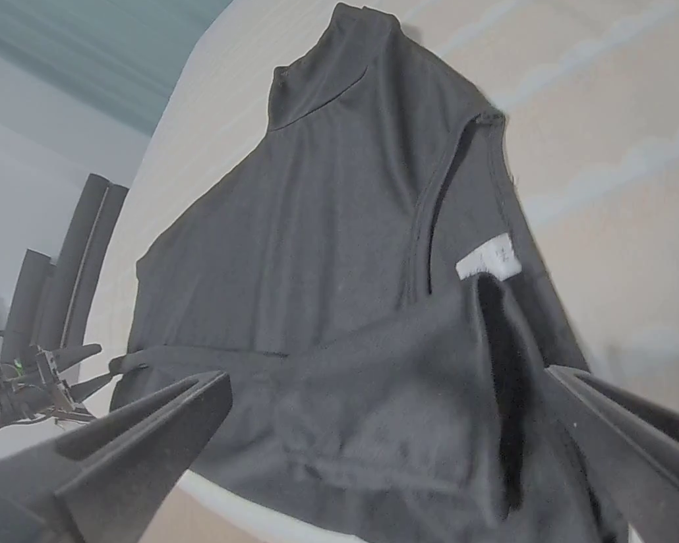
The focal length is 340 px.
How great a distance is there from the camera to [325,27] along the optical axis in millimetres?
360

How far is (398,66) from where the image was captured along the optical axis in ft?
0.703

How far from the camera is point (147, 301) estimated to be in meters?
0.495

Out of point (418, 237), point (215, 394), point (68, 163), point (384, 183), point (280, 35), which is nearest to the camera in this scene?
point (215, 394)

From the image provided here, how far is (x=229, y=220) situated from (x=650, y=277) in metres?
0.357

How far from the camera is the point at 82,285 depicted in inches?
74.63

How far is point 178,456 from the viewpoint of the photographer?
7.7cm

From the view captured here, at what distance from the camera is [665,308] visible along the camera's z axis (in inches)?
3.85

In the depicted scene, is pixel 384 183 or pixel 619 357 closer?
pixel 619 357

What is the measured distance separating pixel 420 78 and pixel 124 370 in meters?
0.524

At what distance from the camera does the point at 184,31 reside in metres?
1.526

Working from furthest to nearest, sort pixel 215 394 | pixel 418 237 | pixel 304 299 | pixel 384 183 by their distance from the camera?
pixel 304 299
pixel 384 183
pixel 418 237
pixel 215 394

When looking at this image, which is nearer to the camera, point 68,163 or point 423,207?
point 423,207

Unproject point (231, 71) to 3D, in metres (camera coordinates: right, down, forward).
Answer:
(-0.226, -0.386, 0.594)

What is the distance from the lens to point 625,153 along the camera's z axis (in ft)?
0.381

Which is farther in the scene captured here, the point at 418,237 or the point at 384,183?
the point at 384,183

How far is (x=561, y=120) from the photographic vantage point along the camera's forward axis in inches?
5.55

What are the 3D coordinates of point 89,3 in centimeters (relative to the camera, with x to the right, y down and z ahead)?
(-144.5, -136.9, 128.7)

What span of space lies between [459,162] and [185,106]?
87.6 cm

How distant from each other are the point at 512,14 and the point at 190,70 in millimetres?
1197

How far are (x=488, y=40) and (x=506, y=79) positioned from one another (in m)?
0.043

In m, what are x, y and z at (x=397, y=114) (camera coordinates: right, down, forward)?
(0.038, -0.103, 0.208)

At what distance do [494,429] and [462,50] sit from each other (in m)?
0.231
